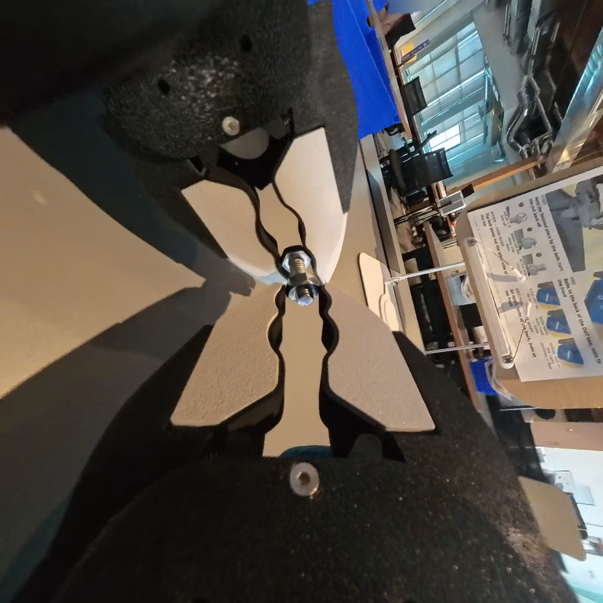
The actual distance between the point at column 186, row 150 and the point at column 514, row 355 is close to 47.5 centimeters.
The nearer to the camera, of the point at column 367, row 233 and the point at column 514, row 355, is the point at column 514, row 355.
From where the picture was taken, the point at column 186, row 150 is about 9.7 centimeters away.
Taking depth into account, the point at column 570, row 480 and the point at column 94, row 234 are 547.0 centimeters apart.
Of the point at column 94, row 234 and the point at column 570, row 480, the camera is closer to the point at column 94, row 234.
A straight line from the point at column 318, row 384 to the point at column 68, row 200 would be 21.9 centimeters long.
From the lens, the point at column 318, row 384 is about 24.5 centimeters away.
